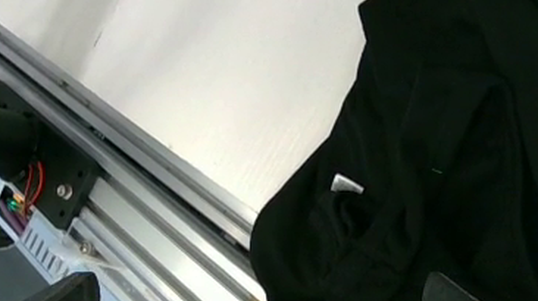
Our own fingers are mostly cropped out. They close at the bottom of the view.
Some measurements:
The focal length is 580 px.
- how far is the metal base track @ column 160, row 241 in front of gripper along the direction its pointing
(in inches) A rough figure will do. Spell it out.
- eight inches
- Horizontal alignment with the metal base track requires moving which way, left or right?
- left
